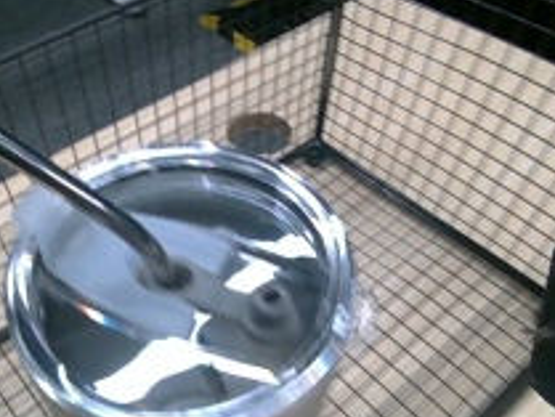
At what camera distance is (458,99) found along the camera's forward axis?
0.49 m

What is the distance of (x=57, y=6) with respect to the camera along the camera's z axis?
1822 mm

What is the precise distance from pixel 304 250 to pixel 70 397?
0.221ft

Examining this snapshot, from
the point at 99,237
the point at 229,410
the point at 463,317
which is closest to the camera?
the point at 229,410

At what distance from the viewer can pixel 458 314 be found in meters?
0.34

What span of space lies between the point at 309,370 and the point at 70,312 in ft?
0.19

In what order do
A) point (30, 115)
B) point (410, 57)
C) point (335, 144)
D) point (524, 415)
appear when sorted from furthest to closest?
point (30, 115), point (410, 57), point (335, 144), point (524, 415)

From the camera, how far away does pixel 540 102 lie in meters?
0.49

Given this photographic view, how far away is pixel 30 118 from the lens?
4.700ft

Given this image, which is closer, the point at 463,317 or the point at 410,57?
the point at 463,317

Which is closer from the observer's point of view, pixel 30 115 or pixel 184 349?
pixel 184 349

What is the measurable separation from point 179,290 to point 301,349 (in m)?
0.03

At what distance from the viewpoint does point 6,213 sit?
379mm

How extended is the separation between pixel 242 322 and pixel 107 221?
0.04 metres

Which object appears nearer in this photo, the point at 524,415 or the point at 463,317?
the point at 524,415

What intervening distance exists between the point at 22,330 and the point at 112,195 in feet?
0.16

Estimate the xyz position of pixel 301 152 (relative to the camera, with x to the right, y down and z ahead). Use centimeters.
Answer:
(1.6, -4.0, 42.5)

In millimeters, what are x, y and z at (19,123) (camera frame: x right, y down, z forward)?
(-663, -220, 1419)

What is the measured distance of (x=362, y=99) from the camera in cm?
47.9

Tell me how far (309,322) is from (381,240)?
0.25 metres

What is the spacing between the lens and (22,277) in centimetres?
13.4

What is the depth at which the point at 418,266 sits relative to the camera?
0.37m

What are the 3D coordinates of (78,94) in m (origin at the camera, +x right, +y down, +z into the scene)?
(-0.530, -0.304, 1.489)
